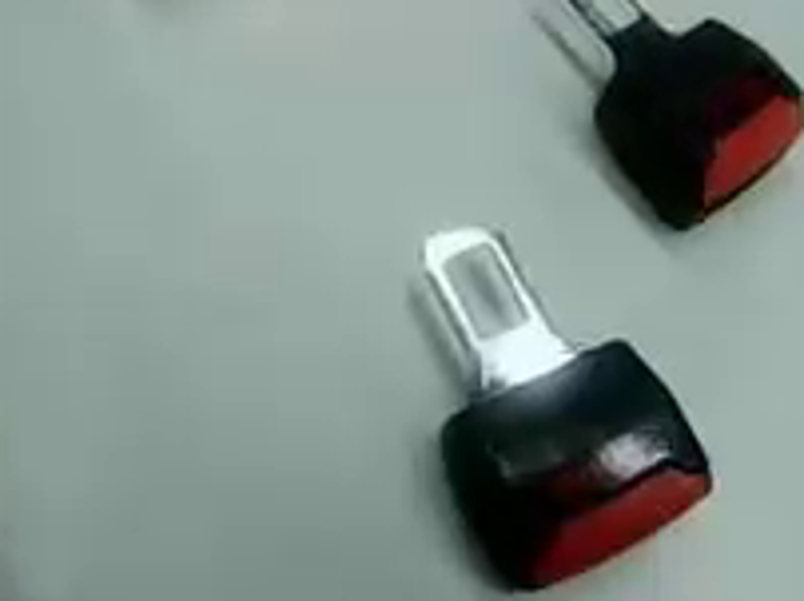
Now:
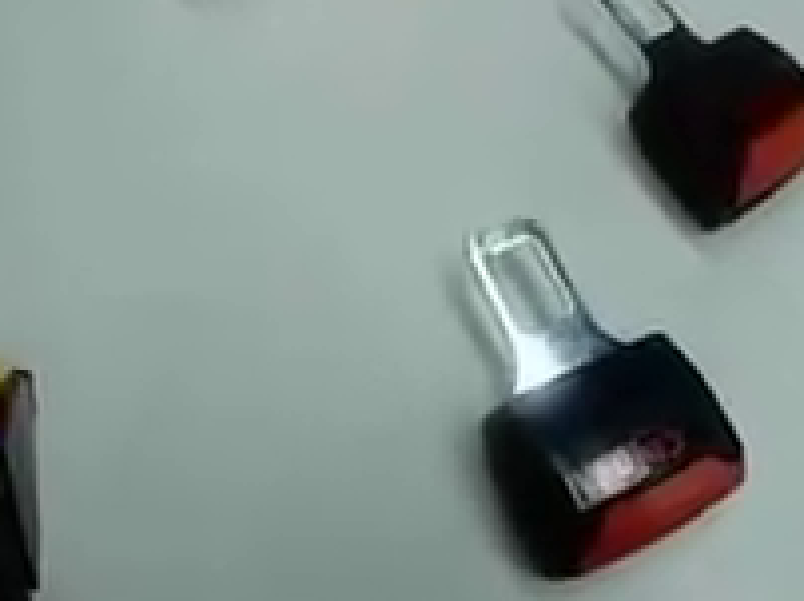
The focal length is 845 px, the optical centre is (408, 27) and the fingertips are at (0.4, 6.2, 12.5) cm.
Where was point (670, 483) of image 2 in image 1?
[631, 496]
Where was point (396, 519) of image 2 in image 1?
[356, 532]
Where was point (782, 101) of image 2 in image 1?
[752, 95]
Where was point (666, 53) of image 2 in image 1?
[632, 47]
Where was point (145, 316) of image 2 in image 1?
[100, 322]
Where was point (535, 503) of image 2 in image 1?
[493, 516]
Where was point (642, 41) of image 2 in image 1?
[607, 35]
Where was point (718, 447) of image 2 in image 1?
[681, 459]
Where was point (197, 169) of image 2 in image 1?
[152, 173]
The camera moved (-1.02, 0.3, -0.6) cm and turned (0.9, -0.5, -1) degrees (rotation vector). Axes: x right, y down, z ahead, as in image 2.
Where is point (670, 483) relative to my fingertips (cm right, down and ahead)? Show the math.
Match in image 1: (631, 496)
Lens distortion: too large to triangulate
Depth by eye ≈ 16.3 cm
Right of the camera ≈ 5.9 cm
Down from the camera ≈ 10.2 cm
From the fingertips = (right, down, depth) - fingertips = (5.9, 10.2, 16.3) - (0.4, 6.2, 12.5) = (5.5, 4.0, 3.8) cm
Would closing now pinch that exact spot? no
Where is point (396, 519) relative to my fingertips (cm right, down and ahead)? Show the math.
Match in image 1: (356, 532)
Lens distortion: too large to triangulate
Depth by eye ≈ 17.3 cm
Right of the camera ≈ -0.3 cm
Down from the camera ≈ 11.5 cm
From the fingertips = (right, down, depth) - fingertips = (-0.3, 11.5, 17.3) - (0.4, 6.2, 12.5) = (-0.7, 5.3, 4.8) cm
Would closing now pinch that exact spot? no
